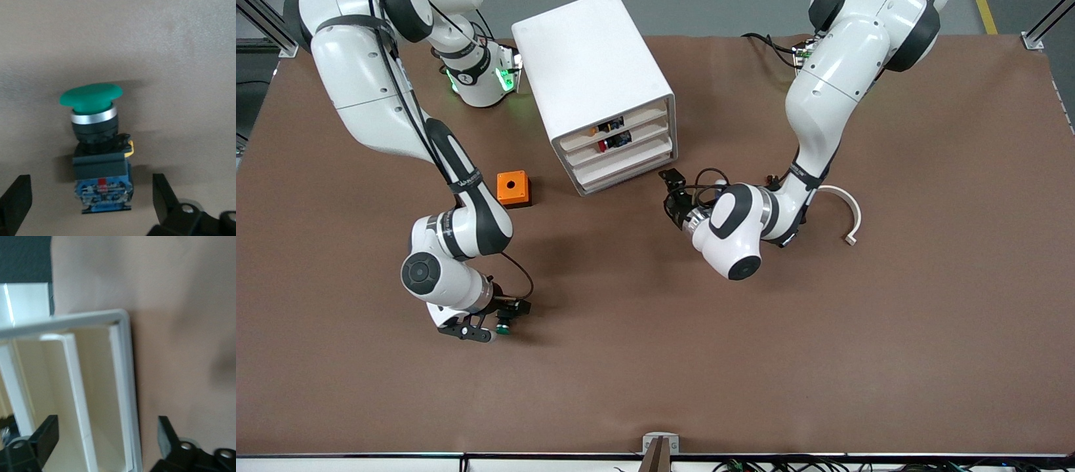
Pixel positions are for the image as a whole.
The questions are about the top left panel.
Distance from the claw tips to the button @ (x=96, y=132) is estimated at 54 mm.
